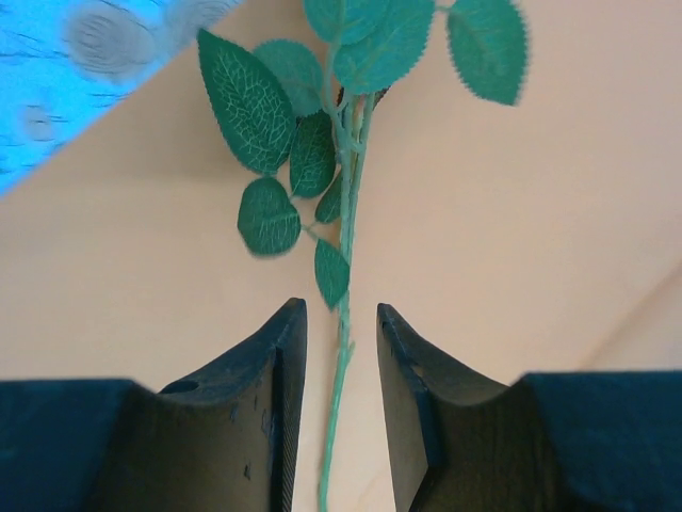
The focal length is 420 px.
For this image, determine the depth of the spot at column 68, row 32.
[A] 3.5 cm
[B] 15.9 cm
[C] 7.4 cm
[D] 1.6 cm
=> B
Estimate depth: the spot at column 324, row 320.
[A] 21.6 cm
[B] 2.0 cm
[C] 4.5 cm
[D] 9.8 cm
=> A
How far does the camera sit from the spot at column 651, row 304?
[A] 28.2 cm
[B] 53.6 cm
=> A
